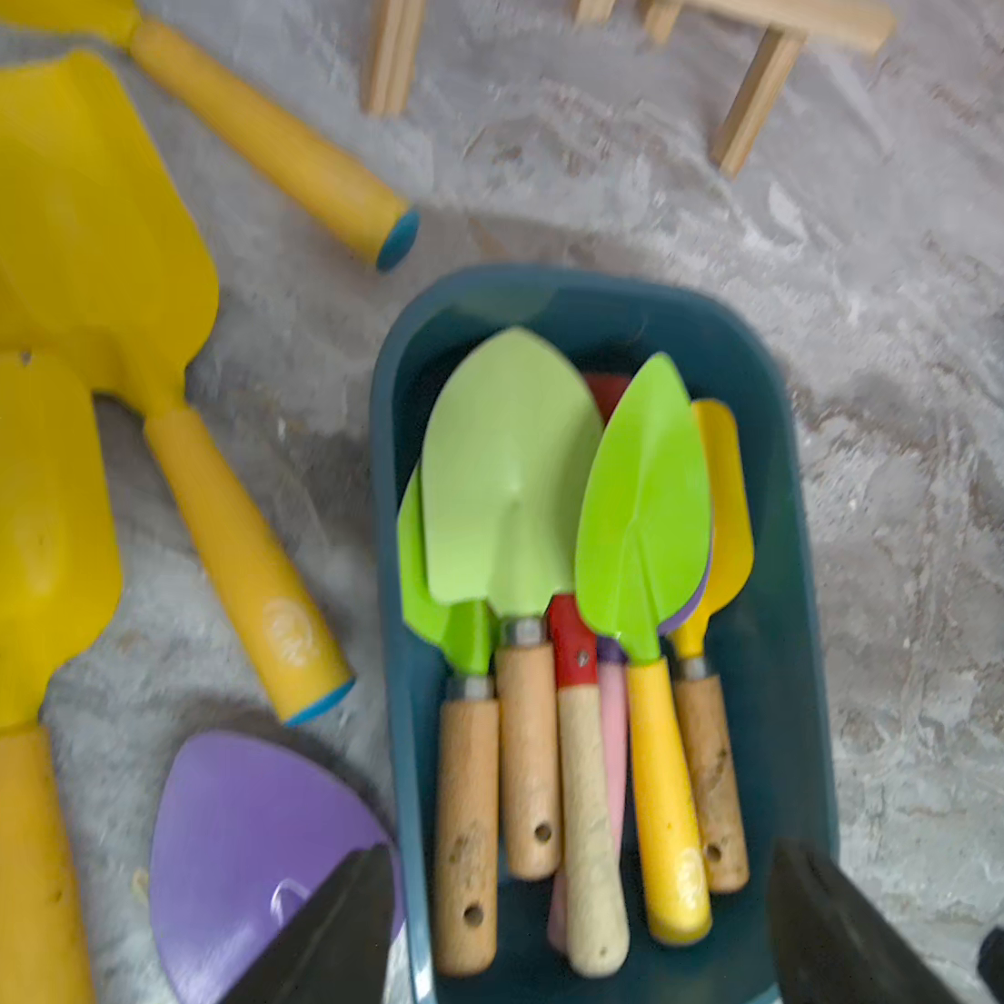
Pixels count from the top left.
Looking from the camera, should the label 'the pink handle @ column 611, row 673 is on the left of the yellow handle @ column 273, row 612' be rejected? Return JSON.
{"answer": "yes"}
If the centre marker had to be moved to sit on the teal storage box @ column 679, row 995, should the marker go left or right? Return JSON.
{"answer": "right"}
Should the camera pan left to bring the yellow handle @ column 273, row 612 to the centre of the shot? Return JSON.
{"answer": "yes"}
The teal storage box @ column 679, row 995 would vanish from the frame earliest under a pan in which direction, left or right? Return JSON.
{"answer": "left"}
